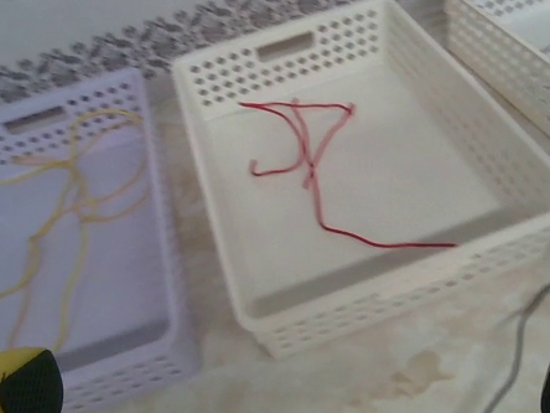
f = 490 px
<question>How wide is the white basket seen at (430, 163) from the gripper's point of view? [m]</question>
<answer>Approximately 0.251 meters</answer>
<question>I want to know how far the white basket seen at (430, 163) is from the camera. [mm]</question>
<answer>Approximately 478 millimeters</answer>
